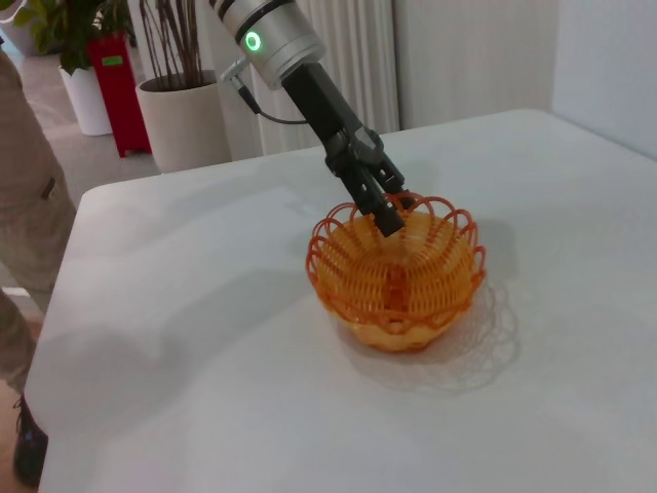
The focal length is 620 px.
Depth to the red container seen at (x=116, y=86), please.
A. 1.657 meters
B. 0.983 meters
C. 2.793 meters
C. 2.793 meters
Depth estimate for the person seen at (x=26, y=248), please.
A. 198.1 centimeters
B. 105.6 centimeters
B. 105.6 centimeters
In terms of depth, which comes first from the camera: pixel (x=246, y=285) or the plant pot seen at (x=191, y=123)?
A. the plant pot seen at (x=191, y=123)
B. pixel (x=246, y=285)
B. pixel (x=246, y=285)
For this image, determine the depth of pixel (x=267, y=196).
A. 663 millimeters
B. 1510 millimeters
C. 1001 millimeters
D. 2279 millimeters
A. 663 millimeters
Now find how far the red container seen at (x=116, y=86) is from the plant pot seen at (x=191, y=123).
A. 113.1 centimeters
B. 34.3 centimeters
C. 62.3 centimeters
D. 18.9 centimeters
A. 113.1 centimeters
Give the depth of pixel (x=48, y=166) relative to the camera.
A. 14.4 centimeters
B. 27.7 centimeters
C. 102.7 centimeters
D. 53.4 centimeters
C. 102.7 centimeters
